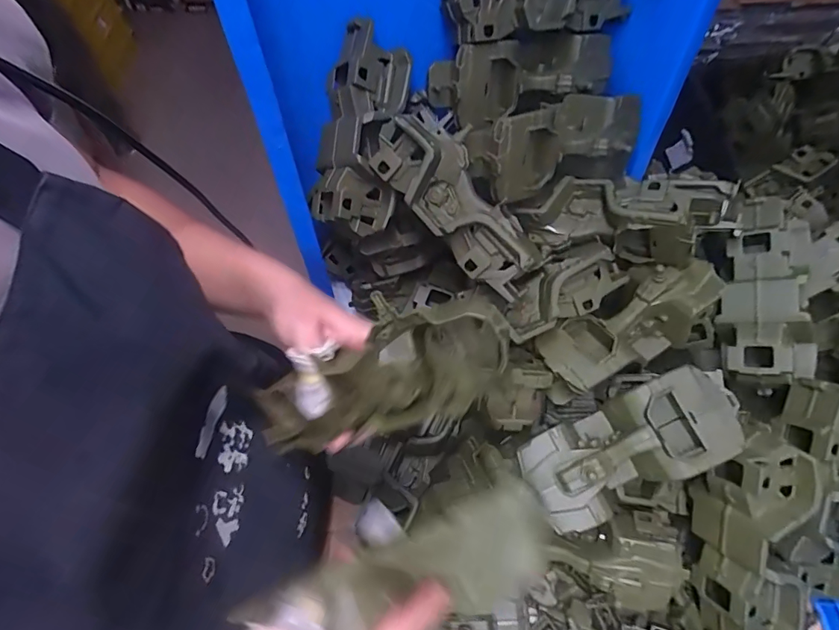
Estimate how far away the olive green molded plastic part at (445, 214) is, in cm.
38.9
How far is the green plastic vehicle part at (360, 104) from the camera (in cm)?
42.2
